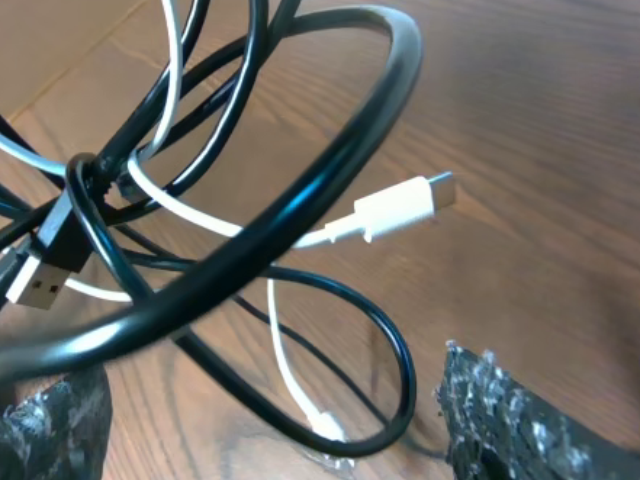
Need depth of pixel x=562, y=115 from the camera. (in millimeters)

357 millimetres.

how far away is pixel x=272, y=103 from pixel x=250, y=295
(in millimeters)

235 millimetres.

If you stretched a string from pixel x=195, y=132 straight to pixel x=380, y=263, how long would it be? (in millimeters)

303 millimetres.

What's the straight distance from pixel x=562, y=115 over to pixel x=51, y=411? (in millimeters)

376 millimetres.

which one closer to camera, pixel x=250, y=295 or pixel x=195, y=132?

Pixel x=250, y=295.

